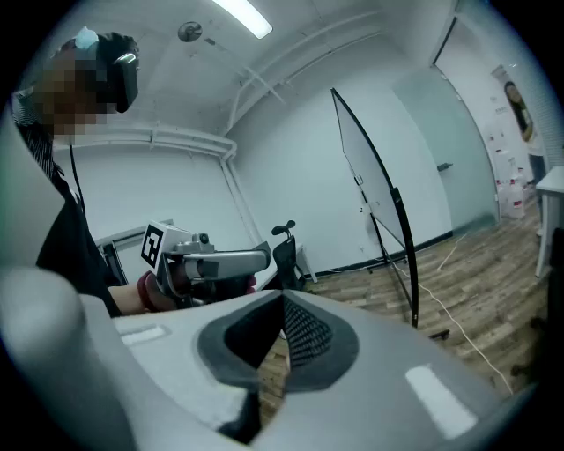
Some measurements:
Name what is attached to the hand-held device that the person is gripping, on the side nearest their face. A black-and-white marker cube
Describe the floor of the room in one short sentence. The floor is covered in brown wood-look planks.
What's the distance to the whiteboard at (374, 177) from the camera position? Use m. Return JSON. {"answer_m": 0.69}
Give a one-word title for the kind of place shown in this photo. Office
Distance of the spot at pixel (380, 181) from the lens? Use m. Return JSON. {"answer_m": 0.61}
Need depth of the spot at pixel (335, 129) from the camera. Use m. Return JSON. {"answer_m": 1.65}
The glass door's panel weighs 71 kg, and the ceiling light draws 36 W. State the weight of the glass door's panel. The glass door's panel weighs 71 kg.
